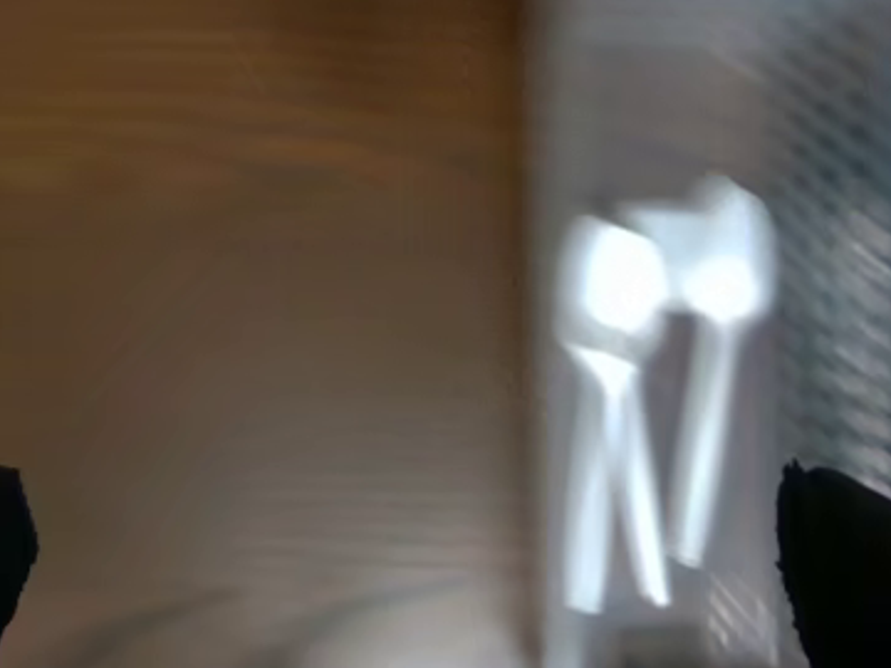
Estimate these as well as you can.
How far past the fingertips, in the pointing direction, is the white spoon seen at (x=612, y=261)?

25.5 cm

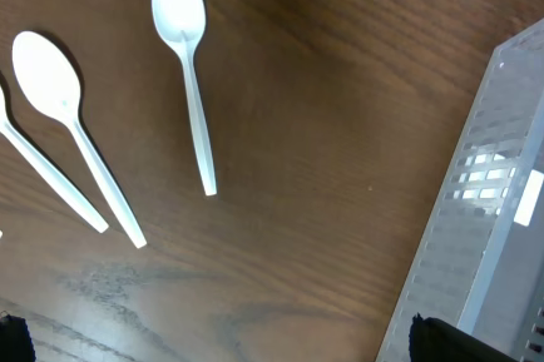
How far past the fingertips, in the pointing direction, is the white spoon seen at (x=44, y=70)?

22.2 cm

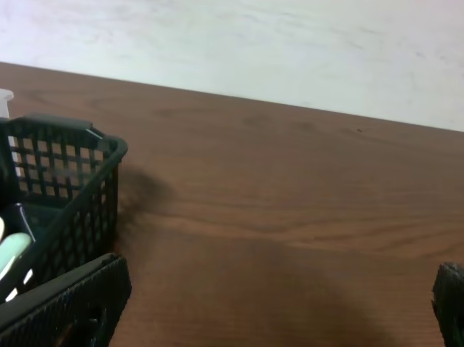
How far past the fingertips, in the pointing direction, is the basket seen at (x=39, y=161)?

18.7 cm

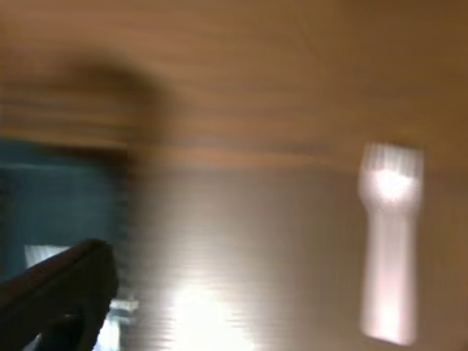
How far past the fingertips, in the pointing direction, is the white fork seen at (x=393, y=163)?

23.0 cm

